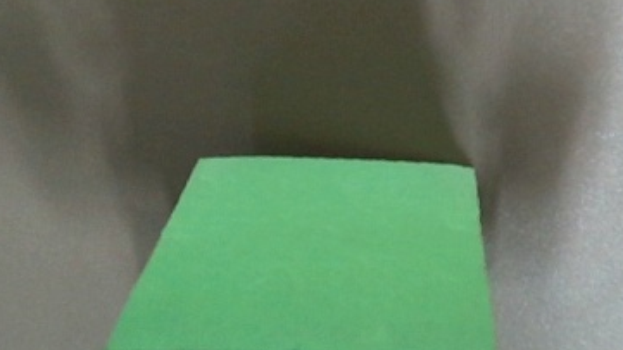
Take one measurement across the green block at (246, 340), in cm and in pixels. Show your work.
Physical size ≈ 5.8 cm
Edge pixels: (111, 340), (492, 340)
Apparent size = 492 - 111 = 381 px
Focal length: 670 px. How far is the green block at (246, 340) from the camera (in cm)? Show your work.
Distance = focal length · physical size / apparent size = 670 · 5.8 / 381 = 10.2 cm
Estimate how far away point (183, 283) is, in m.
0.111
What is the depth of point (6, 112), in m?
0.161
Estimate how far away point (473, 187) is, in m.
0.137
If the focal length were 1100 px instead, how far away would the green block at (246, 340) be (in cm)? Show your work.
Distance = focal length · physical size / apparent size = 1100 · 5.8 / 381 = 16.7 cm
